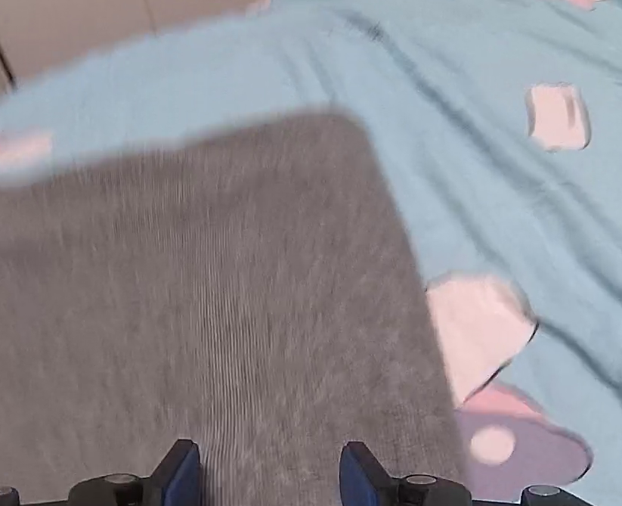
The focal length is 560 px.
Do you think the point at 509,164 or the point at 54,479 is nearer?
the point at 54,479

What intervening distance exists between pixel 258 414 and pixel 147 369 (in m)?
0.058

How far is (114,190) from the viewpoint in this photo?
0.314 m

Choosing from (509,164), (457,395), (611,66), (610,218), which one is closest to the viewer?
(457,395)

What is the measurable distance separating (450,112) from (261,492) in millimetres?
292

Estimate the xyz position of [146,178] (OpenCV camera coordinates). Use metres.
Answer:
(-0.093, -0.044, 0.314)

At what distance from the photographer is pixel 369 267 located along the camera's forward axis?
248 millimetres

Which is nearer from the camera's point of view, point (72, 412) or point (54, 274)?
point (72, 412)

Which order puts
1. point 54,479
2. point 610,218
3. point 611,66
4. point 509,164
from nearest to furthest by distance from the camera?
point 54,479
point 610,218
point 509,164
point 611,66

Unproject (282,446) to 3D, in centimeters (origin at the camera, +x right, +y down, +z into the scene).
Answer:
(-1.0, 6.7, 18.7)

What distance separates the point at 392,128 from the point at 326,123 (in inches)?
2.53

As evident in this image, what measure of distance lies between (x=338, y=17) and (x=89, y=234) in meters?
0.379

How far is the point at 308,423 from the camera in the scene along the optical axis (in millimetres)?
193

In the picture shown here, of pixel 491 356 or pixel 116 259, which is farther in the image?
pixel 116 259

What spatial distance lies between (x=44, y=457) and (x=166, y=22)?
1.404m

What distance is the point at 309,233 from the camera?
0.271 meters

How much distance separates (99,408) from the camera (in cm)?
21.6

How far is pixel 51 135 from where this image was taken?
1.632 ft

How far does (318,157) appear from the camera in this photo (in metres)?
0.315

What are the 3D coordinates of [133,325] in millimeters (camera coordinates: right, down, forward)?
(-81, 32, 248)

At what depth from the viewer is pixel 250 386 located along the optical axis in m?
0.211

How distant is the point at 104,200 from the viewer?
31.5 centimetres

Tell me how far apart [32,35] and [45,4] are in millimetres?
97
